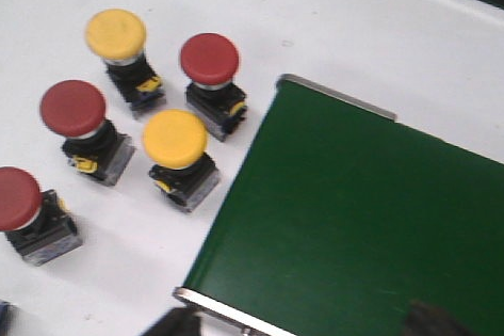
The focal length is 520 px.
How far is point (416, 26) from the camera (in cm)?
45.1
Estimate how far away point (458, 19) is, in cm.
45.8
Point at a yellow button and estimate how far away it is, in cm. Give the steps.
Pixel: (176, 136)
Edges: (153, 116), (196, 160)
Apparent span = √((196 − 153)² + (160 − 116)²) = 62 px
Real span ≈ 3.8 cm
Distance from the camera = focal length × real span / apparent span = 520 × 3.8 / 62 = 31.9 cm
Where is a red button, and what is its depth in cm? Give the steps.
Pixel: (71, 107)
Edges: (41, 108), (104, 108)
Apparent span = 104 − 41 = 63 px
Real span ≈ 3.6 cm
Distance from the camera = focal length × real span / apparent span = 520 × 3.6 / 63 = 29.7 cm
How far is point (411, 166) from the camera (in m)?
0.326
